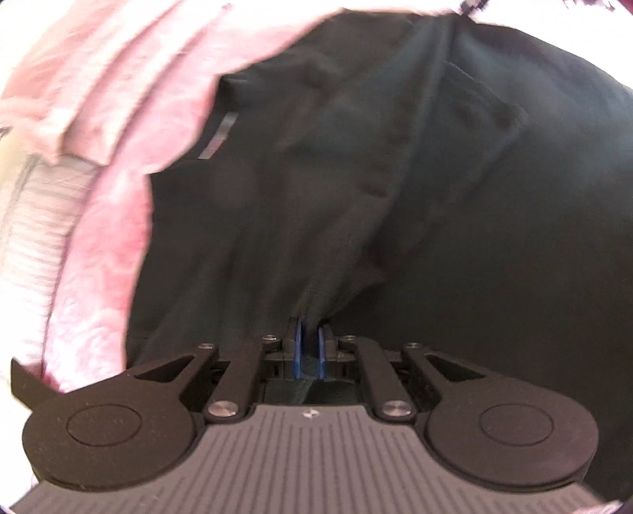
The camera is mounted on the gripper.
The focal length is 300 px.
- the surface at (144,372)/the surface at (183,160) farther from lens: surface at (183,160)
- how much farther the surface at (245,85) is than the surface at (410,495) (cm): 24
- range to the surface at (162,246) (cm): 26
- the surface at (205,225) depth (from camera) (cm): 25
